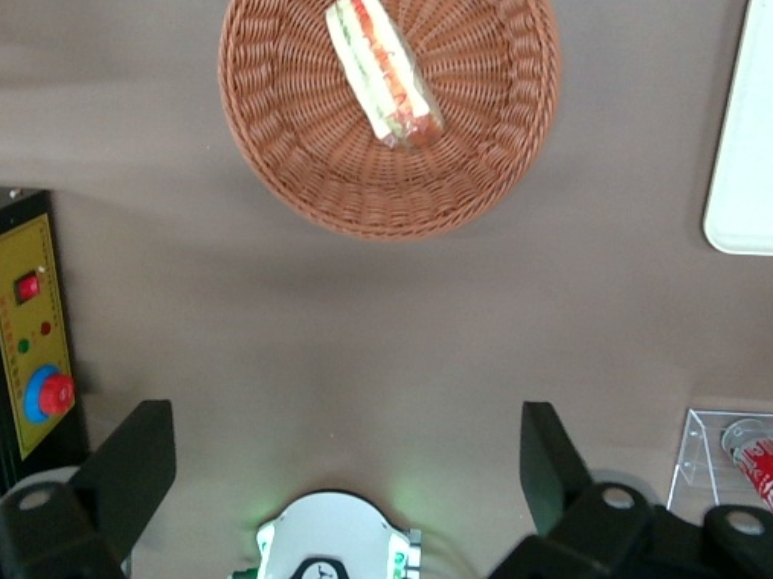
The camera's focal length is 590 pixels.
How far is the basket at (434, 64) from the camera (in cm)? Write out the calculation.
Actual size ≈ 28.9 cm
Endpoints: (220, 64), (558, 64)
Apparent size = 558 − 220 = 338 px
Depth = focal length × actual size ÷ apparent size = 590 × 28.9 ÷ 338 = 50.4 cm
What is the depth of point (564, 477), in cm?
11.3
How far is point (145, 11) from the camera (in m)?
0.553
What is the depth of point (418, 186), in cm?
57.3
